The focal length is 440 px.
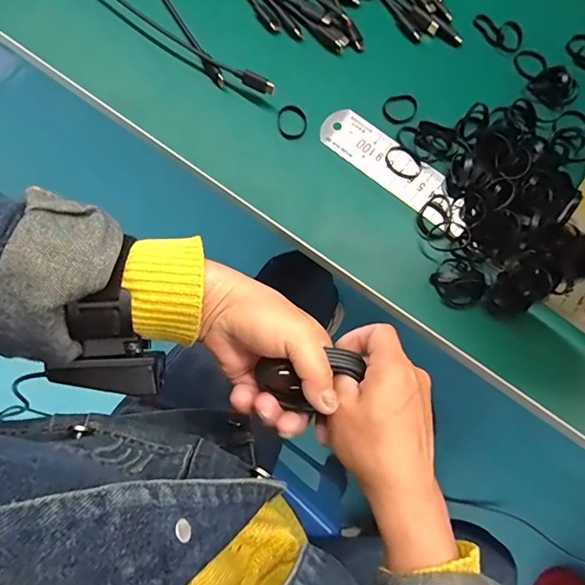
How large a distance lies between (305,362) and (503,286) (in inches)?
6.00

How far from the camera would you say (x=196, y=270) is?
0.27 meters

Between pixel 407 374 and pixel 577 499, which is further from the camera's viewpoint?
pixel 577 499

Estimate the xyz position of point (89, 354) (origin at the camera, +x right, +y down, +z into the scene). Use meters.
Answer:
(-0.127, 0.039, 0.277)

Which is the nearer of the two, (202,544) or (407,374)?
(202,544)

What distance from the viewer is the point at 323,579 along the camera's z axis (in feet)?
0.72

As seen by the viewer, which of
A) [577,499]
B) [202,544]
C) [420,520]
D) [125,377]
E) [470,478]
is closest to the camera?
[202,544]

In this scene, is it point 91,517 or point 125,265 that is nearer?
point 91,517

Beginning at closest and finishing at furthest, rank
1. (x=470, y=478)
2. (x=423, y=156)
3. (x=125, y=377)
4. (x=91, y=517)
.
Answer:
(x=91, y=517), (x=125, y=377), (x=423, y=156), (x=470, y=478)

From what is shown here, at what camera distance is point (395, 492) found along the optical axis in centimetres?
24.8

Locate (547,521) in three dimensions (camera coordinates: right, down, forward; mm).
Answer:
(523, 469, 905)

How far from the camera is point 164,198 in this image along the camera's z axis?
4.849 feet

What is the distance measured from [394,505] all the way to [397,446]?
32 mm

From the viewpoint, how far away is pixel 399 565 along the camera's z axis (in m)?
0.24

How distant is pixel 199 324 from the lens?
0.906 ft

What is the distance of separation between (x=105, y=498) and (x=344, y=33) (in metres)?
0.37

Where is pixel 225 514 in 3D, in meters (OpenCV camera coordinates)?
(-0.029, 0.098, 0.195)

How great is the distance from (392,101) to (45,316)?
0.959 feet

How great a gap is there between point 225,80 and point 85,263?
0.20 metres

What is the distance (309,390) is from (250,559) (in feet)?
0.33

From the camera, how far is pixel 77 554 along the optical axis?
0.424ft

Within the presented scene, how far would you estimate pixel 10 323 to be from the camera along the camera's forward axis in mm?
231

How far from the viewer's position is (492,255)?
302 millimetres
